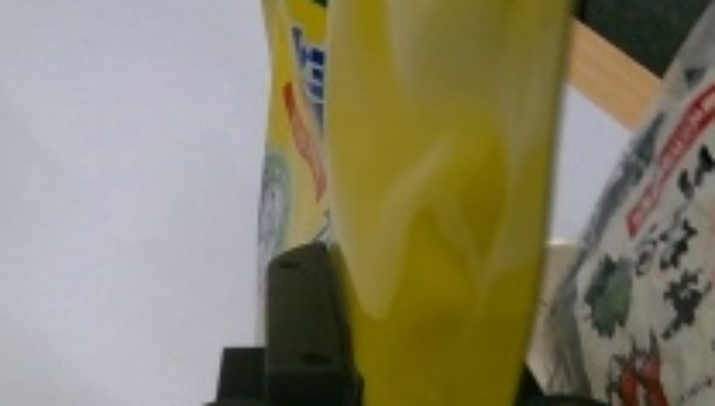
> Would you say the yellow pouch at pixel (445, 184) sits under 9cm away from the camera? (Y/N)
Y.
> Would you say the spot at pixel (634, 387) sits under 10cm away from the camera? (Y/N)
N.
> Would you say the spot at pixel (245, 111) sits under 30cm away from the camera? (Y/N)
N.
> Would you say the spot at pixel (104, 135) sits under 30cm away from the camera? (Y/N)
N.
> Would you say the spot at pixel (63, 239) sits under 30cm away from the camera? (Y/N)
N.
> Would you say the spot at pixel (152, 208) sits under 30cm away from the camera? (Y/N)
N.
